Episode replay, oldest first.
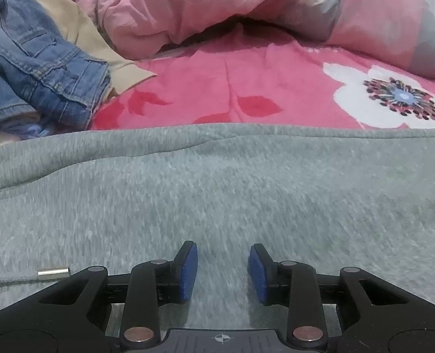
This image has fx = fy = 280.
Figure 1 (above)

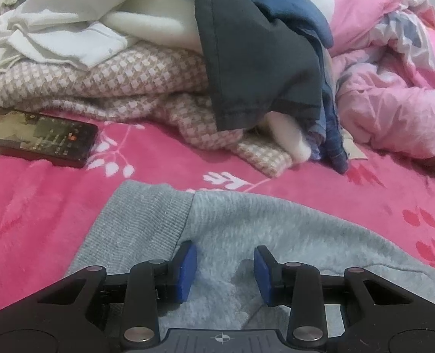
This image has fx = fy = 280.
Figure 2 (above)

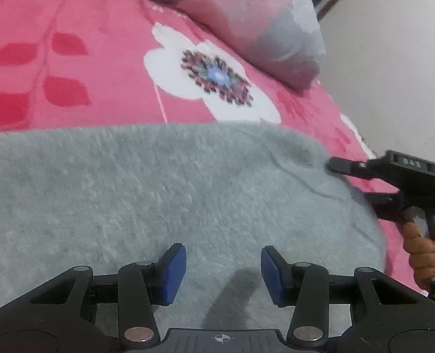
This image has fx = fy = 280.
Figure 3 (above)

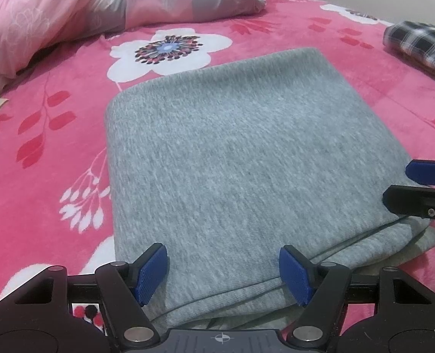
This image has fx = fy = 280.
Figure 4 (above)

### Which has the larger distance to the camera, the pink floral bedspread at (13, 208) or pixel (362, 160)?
The pink floral bedspread at (13, 208).

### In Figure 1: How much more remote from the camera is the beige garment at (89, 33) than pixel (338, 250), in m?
~0.282 meters.

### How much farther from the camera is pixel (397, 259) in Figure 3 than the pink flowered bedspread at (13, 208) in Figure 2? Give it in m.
0.241 meters.

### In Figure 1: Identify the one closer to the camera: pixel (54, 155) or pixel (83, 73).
Pixel (54, 155).

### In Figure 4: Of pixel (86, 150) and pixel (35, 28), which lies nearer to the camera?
Pixel (86, 150).

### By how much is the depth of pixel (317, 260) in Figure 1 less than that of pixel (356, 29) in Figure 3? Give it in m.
1.416 meters.

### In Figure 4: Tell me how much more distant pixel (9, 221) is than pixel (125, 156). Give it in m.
~0.033 meters.

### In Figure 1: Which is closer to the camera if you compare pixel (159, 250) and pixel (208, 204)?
Pixel (159, 250).

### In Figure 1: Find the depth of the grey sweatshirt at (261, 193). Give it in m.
~0.183 meters.

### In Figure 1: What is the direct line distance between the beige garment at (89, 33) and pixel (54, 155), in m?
~0.346 meters.

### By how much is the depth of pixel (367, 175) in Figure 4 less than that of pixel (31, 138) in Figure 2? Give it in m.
0.040 meters.

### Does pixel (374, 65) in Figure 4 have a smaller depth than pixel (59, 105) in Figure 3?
No.

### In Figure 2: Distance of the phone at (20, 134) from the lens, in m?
~0.215 meters.

